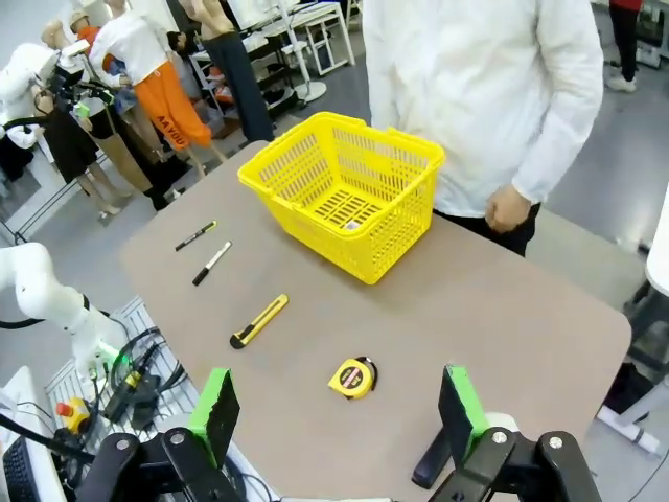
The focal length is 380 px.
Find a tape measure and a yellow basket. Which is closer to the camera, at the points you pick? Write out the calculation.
Tape measure: at (356, 377), depth ≈ 58.8 cm
Yellow basket: at (347, 185), depth ≈ 90.8 cm
Depths: 58.8 < 90.8
Closer: tape measure
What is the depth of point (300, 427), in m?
0.578
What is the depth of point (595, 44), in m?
0.437
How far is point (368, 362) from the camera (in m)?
0.613
